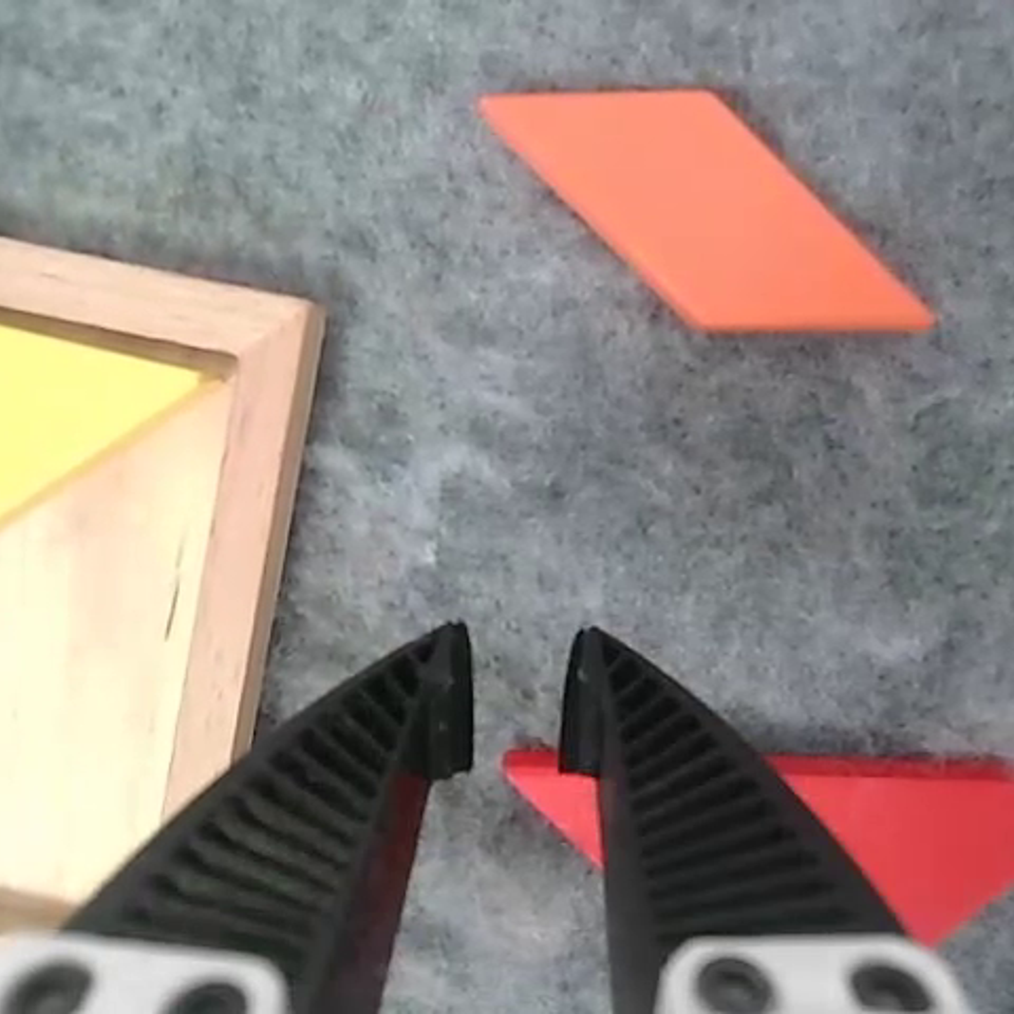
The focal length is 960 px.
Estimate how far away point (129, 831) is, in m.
0.16
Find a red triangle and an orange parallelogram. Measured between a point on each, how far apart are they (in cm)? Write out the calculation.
Red triangle: at (905, 827), depth ≈ 14.9 cm
Orange parallelogram: at (704, 201), depth ≈ 14.2 cm
Gap in the image plane ≈ 10.0 cm
Depth gap = 14.9 - 14.2 = 0.7 cm
Total distance = sqrt(gap in the image plane^2 + depth gap^2) = sqrt(10.0^2 + 0.7^2) = 10.0 cm
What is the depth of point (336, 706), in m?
0.10
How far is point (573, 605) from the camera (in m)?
0.16
